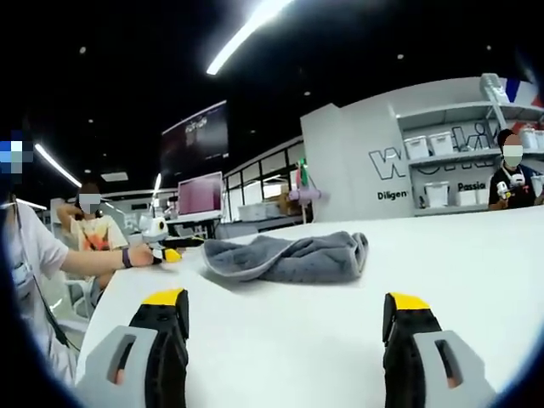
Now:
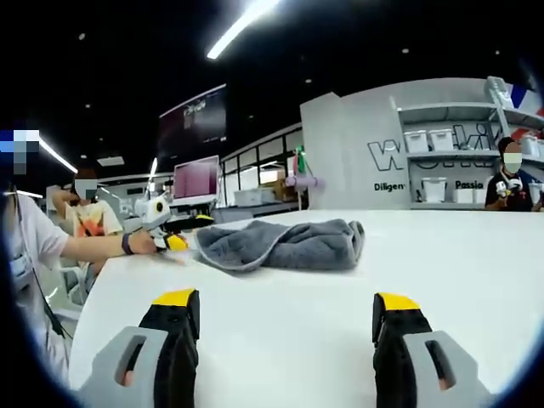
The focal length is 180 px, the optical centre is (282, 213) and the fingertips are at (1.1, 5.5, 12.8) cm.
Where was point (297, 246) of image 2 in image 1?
[301, 260]
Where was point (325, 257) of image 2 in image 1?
[330, 270]
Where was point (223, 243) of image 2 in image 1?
[228, 256]
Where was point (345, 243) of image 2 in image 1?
[349, 255]
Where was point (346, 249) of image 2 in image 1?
[349, 261]
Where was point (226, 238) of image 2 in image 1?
[231, 252]
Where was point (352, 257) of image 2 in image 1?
[355, 268]
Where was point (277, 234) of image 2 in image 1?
[281, 248]
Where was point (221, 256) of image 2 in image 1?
[225, 266]
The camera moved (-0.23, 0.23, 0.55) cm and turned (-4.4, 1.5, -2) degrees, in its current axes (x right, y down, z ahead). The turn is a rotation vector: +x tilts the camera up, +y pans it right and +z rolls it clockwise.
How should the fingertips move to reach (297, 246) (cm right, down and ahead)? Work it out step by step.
Same point in image 1: (301, 260)
Lens distortion: small
With the camera's turn undone = (301, 260) rotated by (4.4, -1.5, 2) degrees = (295, 246)
Shift in x = 295 - 297 = -2 px, too small to triangulate
Depth by eye ≈ 26.5 cm
Right of the camera = (x - centre x) * depth / focal length = (297 - 282) * 26.5 / 180 = 2.2 cm
Down from the camera = (y - centre y) * depth / focal length = (246 - 213) * 26.5 / 180 = 4.9 cm
Offset = (right, down, depth) - fingertips = (2.2, 4.9, 26.5) - (1.1, 5.5, 12.8) = (1.1, -0.6, 13.7) cm
Between the fingers? no
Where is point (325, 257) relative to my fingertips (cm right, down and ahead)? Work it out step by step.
Same point in image 1: (330, 270)
Lens distortion: small
With the camera's turn undone = (330, 270) rotated by (4.4, -1.5, 2) degrees = (322, 256)
Shift in x = 322 - 325 = -3 px, too small to triangulate
Depth by eye ≈ 24.2 cm
Right of the camera ≈ 6.1 cm
Down from the camera ≈ 6.1 cm
Offset = (right, down, depth) - fingertips = (6.1, 6.1, 24.2) - (1.1, 5.5, 12.8) = (5.0, 0.6, 11.4) cm
Between the fingers? no
